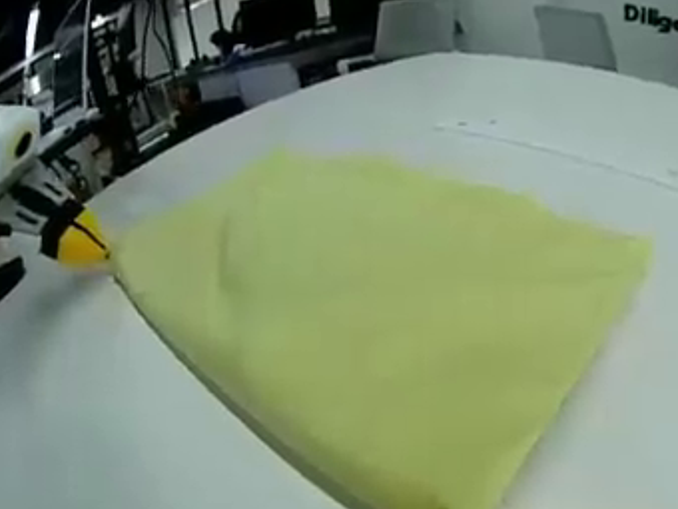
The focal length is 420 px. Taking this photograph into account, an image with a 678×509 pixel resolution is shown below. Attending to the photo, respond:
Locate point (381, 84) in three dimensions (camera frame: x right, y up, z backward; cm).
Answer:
(6.1, 31.2, -72.6)

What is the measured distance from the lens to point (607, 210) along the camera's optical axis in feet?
0.83

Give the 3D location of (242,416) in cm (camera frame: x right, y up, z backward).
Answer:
(-4.6, -6.9, -17.5)

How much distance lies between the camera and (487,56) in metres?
0.93

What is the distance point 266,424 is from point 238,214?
20.3cm

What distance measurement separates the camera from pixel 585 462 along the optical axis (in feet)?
0.38

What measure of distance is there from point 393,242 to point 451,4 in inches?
94.44

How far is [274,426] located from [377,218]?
0.15 m

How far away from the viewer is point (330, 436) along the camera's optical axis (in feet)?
0.48

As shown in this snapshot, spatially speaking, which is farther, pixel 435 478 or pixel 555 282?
pixel 555 282

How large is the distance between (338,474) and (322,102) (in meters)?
0.63

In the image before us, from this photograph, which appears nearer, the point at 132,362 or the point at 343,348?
the point at 343,348

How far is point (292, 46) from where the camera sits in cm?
235.5

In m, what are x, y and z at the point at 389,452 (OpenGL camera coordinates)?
(0.016, -0.068, -0.134)

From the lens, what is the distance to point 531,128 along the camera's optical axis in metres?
0.41

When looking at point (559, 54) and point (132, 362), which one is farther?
point (559, 54)

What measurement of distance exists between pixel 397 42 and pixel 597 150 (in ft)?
6.83

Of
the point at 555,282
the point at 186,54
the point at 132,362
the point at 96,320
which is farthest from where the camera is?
the point at 186,54

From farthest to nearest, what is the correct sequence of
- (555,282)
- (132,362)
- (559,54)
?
(559,54)
(132,362)
(555,282)

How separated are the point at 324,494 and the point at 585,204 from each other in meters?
0.26

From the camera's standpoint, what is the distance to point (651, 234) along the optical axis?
0.22 meters

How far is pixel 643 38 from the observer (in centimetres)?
173.2

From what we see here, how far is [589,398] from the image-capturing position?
138mm
